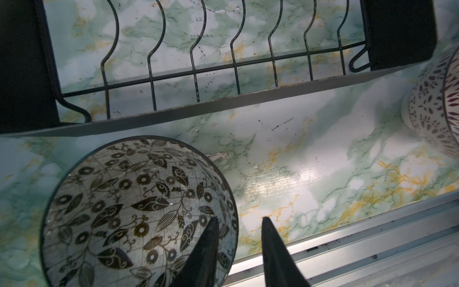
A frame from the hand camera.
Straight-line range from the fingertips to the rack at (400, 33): 7 in.
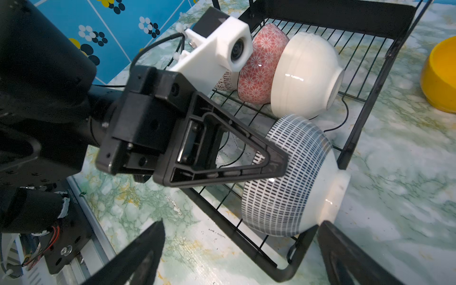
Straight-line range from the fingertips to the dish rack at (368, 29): 16 in.
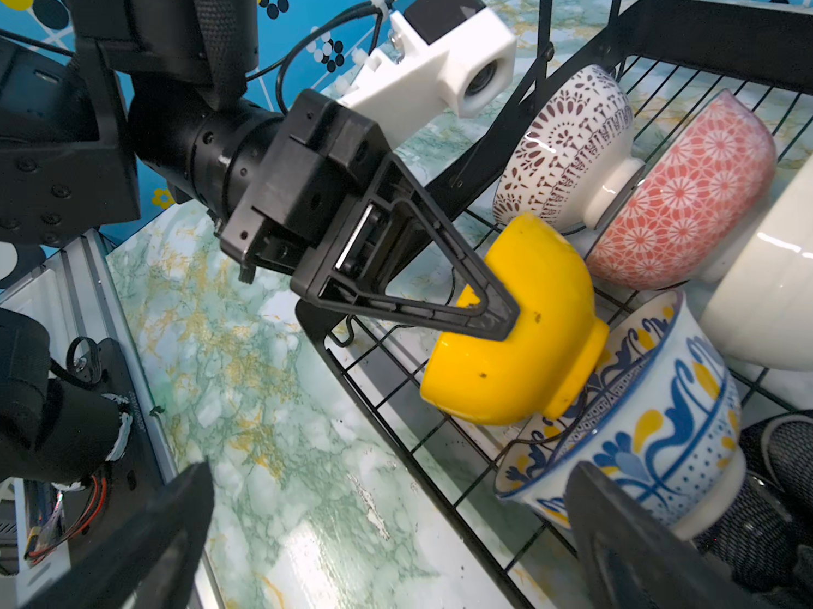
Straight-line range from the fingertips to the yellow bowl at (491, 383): 3 in.
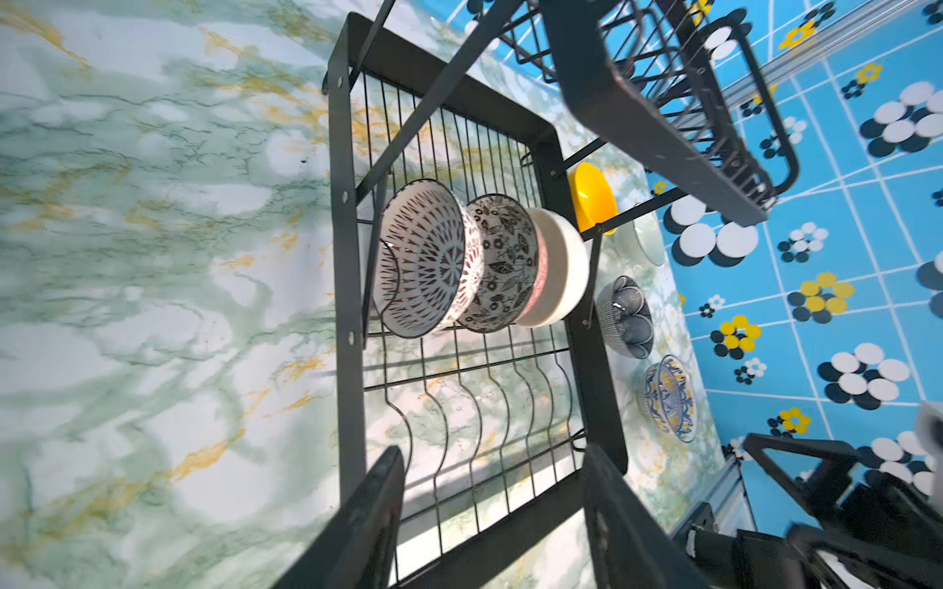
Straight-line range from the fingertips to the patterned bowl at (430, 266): 8 in.
